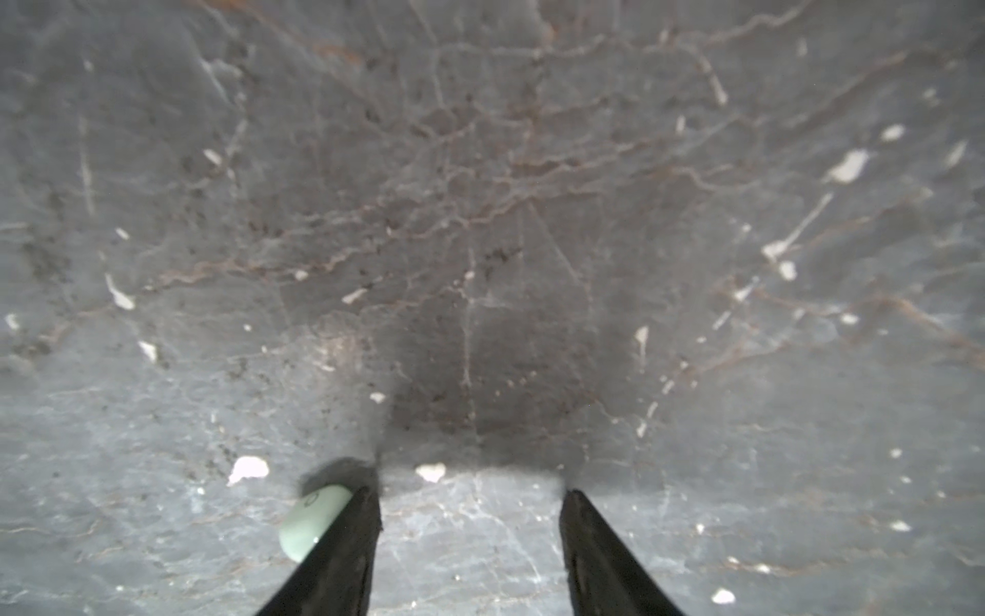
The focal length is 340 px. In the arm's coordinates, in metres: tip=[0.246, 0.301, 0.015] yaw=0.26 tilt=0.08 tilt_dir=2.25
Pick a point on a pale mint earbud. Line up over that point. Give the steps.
Pale mint earbud: at (313, 514)
Spot straight below the gripper: (468, 487)
Error right in the picture ~ -0.042 m
Error up in the picture ~ -0.001 m
Picture right, in the arm's axes = (cos(yaw), sin(yaw)) = (cos(0.26), sin(0.26)) = (0.966, 0.257)
Picture up, in the arm's axes = (-sin(yaw), cos(yaw)) = (-0.257, 0.966)
Move = error right * picture right + error up * picture up = -0.042 * (0.966, 0.257) + (-0.001) * (-0.257, 0.966) = (-0.040, -0.012) m
Goal = tip + move = (0.246, 0.301) + (-0.040, -0.012) = (0.206, 0.289) m
Length of the move = sqrt((-0.040)**2 + (-0.012)**2) = 0.042 m
Already lined up (within 0.02 m)? 0.042 >= 0.02, so no
